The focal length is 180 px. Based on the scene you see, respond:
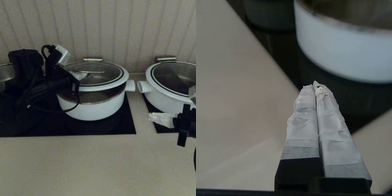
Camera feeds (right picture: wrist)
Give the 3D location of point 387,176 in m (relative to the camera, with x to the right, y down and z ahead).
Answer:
(0.125, 0.105, 0.228)

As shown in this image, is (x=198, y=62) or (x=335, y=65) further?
(x=198, y=62)

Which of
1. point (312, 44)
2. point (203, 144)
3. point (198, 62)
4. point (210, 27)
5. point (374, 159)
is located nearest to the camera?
point (374, 159)

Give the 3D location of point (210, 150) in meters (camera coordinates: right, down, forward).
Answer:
(-0.132, 0.083, 0.281)

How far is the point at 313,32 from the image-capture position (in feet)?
1.026

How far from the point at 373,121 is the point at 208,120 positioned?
0.930ft

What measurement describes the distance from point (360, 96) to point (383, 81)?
0.055 meters

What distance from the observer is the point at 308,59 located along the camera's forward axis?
1.255 ft

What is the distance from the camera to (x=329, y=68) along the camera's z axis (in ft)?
1.126

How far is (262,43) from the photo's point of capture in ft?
1.414

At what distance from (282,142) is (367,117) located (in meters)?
0.144

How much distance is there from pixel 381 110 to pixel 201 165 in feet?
0.982

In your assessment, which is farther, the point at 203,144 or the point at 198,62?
the point at 198,62

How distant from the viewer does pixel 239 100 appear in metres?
0.335

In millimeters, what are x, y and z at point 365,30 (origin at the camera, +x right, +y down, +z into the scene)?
(105, -98, 251)

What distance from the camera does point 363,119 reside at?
28.2 cm

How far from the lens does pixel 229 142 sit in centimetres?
28.8

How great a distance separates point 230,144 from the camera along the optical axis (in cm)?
28.6

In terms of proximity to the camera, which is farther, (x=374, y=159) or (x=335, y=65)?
(x=335, y=65)

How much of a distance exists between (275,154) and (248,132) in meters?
0.061

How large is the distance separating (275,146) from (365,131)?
14.4 centimetres

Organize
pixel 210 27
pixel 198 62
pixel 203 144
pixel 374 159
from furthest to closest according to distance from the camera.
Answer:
pixel 210 27, pixel 198 62, pixel 203 144, pixel 374 159

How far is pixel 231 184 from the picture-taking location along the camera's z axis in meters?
0.248
